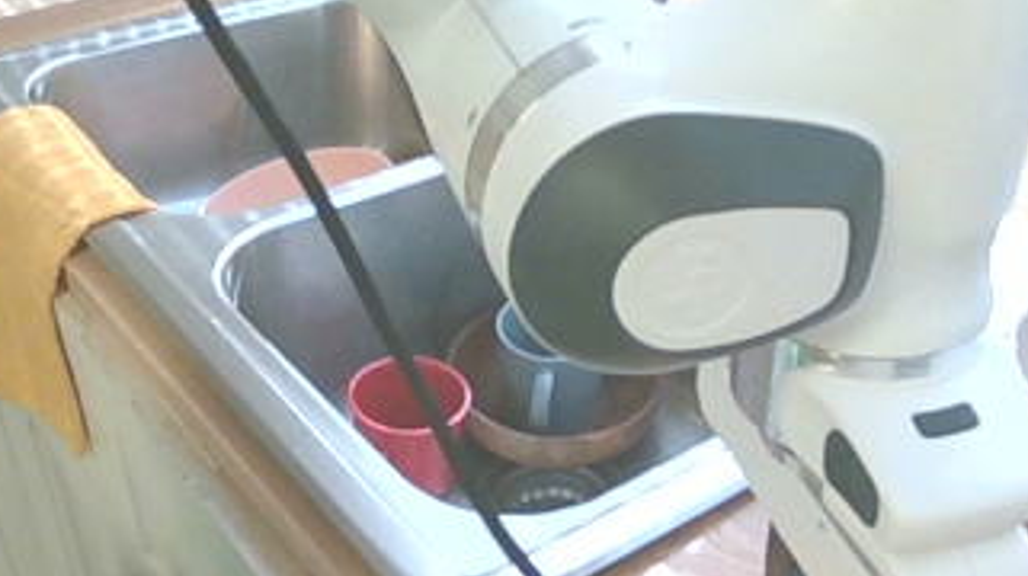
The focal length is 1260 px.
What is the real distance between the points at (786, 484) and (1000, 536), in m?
0.104
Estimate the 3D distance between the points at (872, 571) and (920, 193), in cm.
14.1
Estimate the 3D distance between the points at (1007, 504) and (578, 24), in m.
0.198
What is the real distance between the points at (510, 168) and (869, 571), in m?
0.196
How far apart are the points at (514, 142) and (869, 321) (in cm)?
12.9
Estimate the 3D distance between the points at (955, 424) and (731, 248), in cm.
11.2
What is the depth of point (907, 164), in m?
0.364
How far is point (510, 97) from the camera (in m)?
0.373
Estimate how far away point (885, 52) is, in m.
0.347
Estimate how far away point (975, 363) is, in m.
0.418
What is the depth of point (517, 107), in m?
0.368
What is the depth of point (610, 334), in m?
0.356
